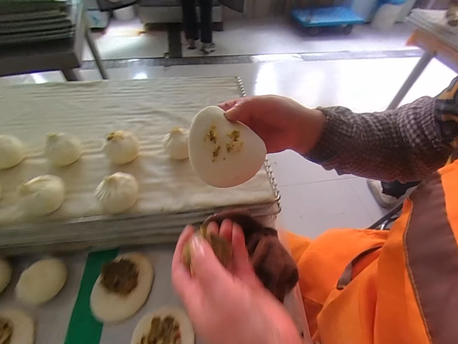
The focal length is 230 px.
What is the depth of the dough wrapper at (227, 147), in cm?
24.3
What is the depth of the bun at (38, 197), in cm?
32.4
